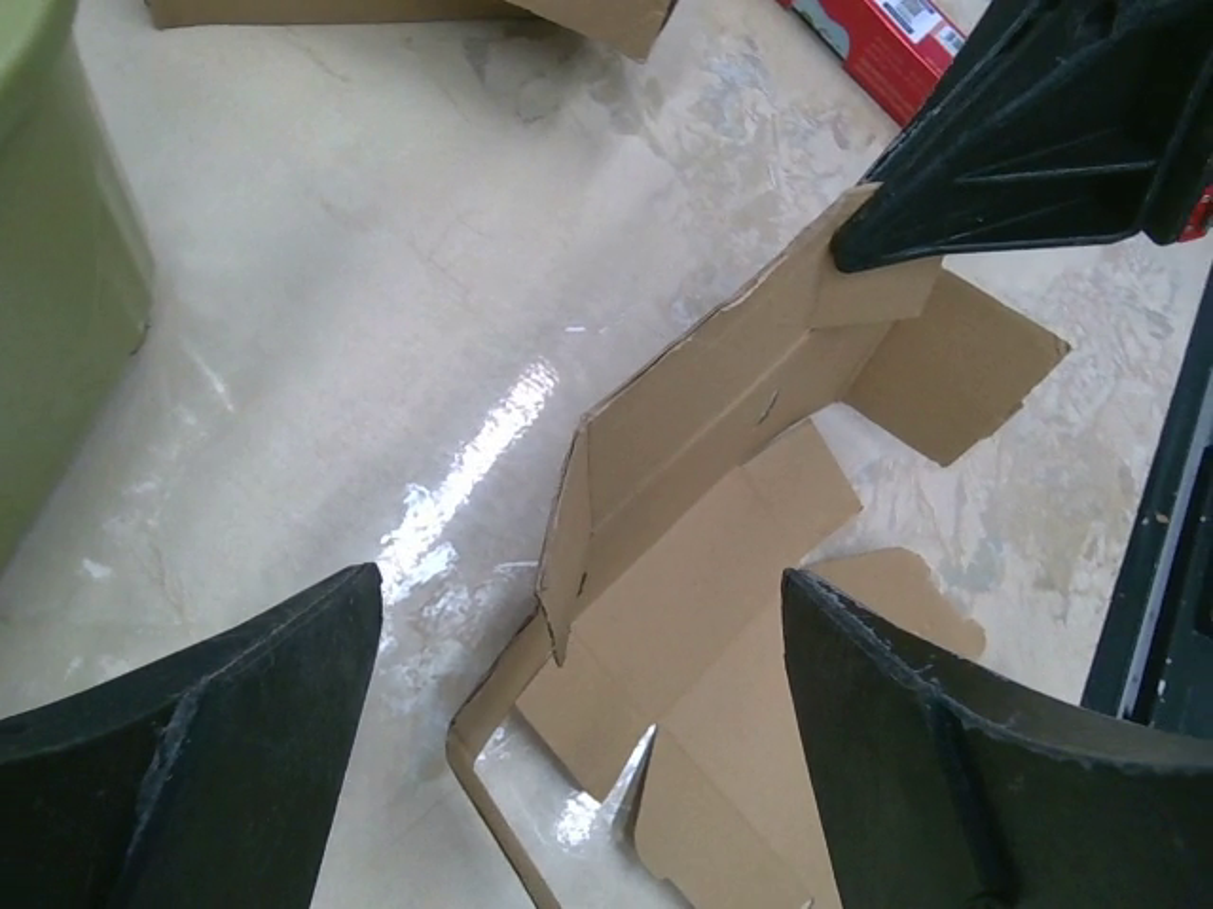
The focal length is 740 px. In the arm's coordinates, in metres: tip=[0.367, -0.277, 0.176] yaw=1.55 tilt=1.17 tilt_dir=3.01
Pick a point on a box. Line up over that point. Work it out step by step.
Box: pixel (620, 644)
Going straight down, the gripper lands at: (483, 642)
Offset right in the image ≈ 0.058 m
Offset up in the image ≈ 0.000 m
Image right, in the arm's axes = (cos(yaw), sin(yaw)) = (cos(1.55), sin(1.55)) = (0.021, 1.000)
Image up, in the arm's axes = (-sin(yaw), cos(yaw)) = (-1.000, 0.021)
Move = offset right · image right + offset up · image up = 0.058 · (0.021, 1.000) + 0.000 · (-1.000, 0.021) = (0.001, 0.058) m
Target = tip + move = (0.367, -0.277) + (0.001, 0.058) = (0.368, -0.219) m
Length of the move = √(0.001² + 0.058²) = 0.058 m
Lined up to begin with (within 0.02 m)? 0.058 ≥ 0.02, so no
